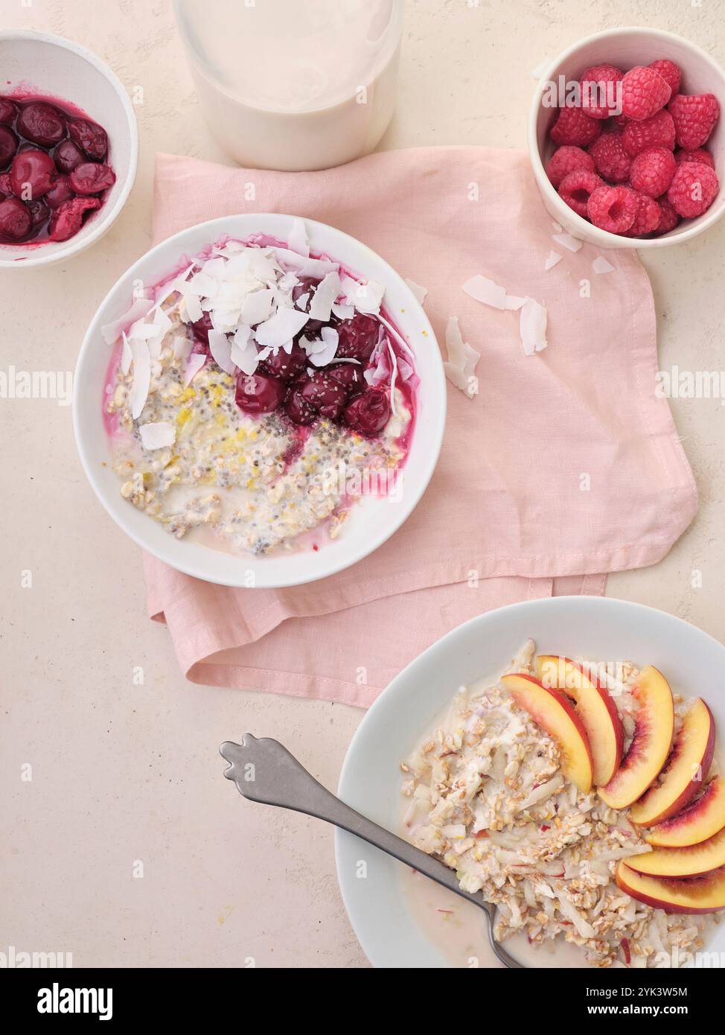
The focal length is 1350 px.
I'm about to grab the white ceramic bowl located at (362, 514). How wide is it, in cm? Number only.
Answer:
16.4
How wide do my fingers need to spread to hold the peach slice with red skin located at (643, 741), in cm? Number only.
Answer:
1.7
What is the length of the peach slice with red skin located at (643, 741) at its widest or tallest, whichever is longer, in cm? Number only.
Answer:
6.1
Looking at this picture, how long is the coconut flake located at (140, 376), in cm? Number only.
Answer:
3.6
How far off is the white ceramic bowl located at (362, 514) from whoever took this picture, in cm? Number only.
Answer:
61.2
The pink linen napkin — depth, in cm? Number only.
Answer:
64.6
